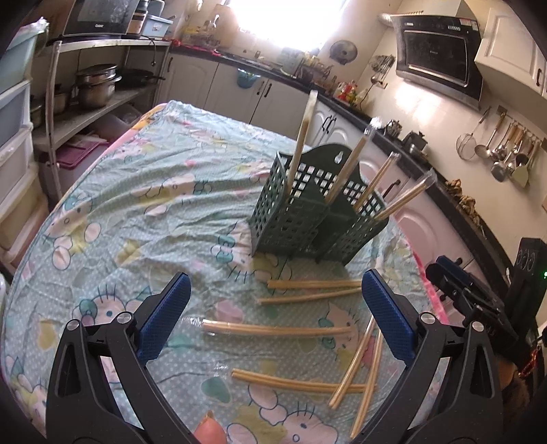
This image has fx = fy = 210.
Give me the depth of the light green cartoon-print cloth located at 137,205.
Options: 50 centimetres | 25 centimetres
25 centimetres
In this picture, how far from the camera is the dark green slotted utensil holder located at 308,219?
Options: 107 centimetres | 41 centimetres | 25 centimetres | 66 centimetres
25 centimetres
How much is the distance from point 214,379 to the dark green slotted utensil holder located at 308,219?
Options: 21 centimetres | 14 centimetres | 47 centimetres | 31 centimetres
21 centimetres
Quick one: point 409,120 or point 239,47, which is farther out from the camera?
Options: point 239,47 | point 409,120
point 239,47
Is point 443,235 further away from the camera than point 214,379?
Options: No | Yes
Yes
